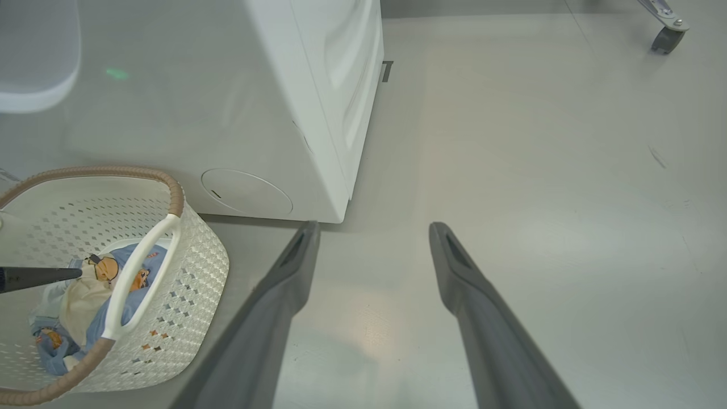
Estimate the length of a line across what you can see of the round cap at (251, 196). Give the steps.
Physical size ~ 10.8 cm
Endpoints: (201, 183), (292, 207)
Size in the image = sqrt((292 - 201)**2 + (207 - 183)**2) = 94 px
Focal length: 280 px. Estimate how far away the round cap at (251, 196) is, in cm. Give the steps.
Depth = focal length * physical size / size in the image = 280 * 10.8 / 94 = 32.2 cm
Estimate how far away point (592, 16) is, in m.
0.631
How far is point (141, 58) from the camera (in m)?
0.191
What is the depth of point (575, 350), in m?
0.272
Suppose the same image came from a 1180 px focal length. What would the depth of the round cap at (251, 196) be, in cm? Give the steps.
Depth = focal length * physical size / size in the image = 1180 * 10.8 / 94 = 135.6 cm
